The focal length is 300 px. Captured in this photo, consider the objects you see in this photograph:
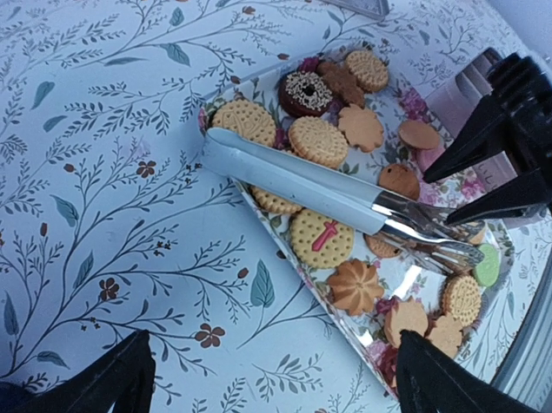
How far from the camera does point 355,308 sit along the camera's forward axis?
19.9 cm

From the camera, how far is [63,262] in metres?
0.17

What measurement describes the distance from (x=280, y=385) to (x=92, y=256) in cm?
16.0

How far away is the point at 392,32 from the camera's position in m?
0.31

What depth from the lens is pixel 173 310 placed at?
0.18 meters

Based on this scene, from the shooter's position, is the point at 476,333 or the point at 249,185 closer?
the point at 249,185

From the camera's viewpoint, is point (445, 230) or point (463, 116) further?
point (463, 116)

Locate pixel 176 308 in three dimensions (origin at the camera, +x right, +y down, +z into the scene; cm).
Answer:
(-6.6, 6.9, 18.3)

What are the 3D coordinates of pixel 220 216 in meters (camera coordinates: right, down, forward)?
(-0.039, 0.007, 0.206)

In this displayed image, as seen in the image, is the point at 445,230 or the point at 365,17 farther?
the point at 365,17

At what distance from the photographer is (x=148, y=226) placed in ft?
0.63

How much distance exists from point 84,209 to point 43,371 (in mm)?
127

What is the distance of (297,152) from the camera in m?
0.21

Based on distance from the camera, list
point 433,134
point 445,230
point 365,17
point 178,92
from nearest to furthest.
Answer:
point 445,230 < point 178,92 < point 433,134 < point 365,17

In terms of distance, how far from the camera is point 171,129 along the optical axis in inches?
8.41

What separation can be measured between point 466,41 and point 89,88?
1.741ft

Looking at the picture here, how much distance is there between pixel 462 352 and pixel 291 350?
175 mm

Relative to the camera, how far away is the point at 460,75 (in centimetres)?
25.5

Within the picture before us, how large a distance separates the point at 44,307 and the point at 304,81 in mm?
268

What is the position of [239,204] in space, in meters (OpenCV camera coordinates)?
(-0.026, -0.002, 0.212)

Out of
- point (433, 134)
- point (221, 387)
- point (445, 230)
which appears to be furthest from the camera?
point (433, 134)

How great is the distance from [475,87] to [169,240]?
331 mm

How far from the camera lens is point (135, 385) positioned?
0.261ft
